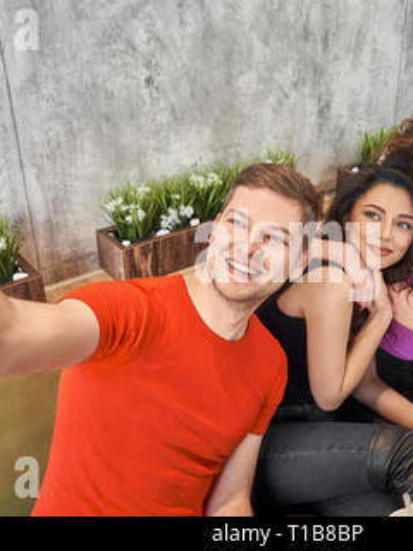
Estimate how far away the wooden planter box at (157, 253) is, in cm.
184.5
